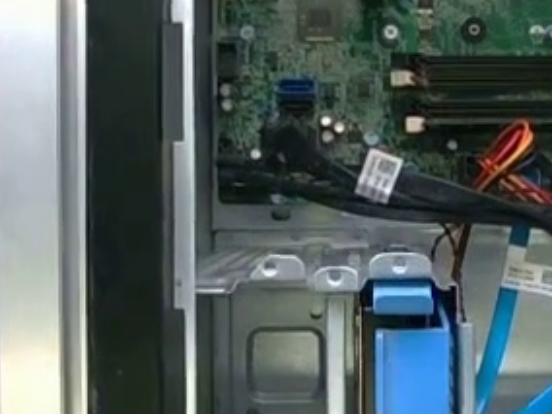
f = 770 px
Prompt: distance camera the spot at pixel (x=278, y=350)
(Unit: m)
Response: The spot at pixel (x=278, y=350) sits about 0.374 metres away.

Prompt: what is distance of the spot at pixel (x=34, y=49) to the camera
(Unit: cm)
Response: Estimated at 38.9 centimetres.

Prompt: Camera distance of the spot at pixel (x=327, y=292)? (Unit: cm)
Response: I'd say 21.6 centimetres.

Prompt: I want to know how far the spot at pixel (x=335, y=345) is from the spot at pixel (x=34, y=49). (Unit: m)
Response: About 0.244 metres.

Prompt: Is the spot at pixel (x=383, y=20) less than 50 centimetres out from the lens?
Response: yes

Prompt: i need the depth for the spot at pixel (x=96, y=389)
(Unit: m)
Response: Roughly 0.207 metres from the viewpoint.

